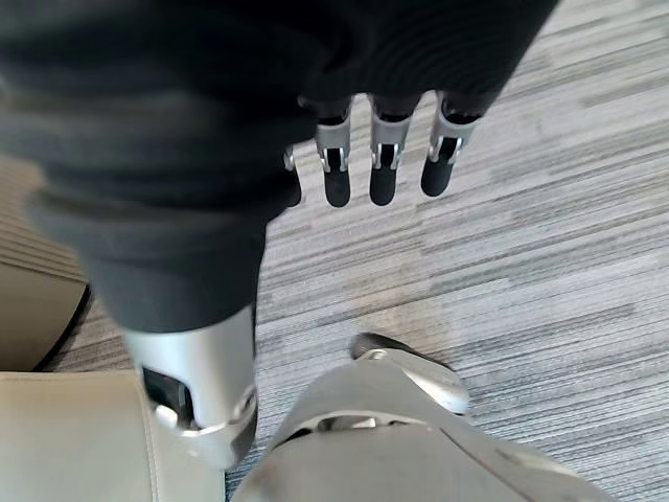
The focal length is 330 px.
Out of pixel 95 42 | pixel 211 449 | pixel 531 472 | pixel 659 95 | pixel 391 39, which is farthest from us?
pixel 659 95

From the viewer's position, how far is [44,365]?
72.2cm

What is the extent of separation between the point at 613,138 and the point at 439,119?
2.334 feet

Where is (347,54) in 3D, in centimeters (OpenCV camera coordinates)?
(0.5, -3.9, 6.1)

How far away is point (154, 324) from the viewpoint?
6.3cm

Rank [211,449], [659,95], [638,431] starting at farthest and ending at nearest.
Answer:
[659,95] > [638,431] > [211,449]

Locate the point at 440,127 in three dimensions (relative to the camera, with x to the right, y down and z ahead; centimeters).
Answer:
(5.0, -5.8, 13.7)

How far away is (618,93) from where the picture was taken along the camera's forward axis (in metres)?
0.626

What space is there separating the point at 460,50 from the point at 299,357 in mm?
603

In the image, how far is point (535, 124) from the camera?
2.117 ft

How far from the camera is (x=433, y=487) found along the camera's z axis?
146mm

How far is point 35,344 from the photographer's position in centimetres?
66.7

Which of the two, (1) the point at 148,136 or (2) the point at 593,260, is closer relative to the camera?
(1) the point at 148,136

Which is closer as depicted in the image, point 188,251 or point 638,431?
point 188,251

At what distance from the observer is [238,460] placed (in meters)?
0.102

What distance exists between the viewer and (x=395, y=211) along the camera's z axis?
0.662 m

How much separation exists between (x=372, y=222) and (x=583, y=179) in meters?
0.386

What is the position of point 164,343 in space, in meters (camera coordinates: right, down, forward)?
(-0.031, 0.015, 0.065)

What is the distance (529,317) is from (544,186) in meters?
0.247

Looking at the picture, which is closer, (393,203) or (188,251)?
(188,251)

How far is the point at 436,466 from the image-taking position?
0.160 m

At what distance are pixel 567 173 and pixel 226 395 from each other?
743mm

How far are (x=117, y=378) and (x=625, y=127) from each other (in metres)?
0.940
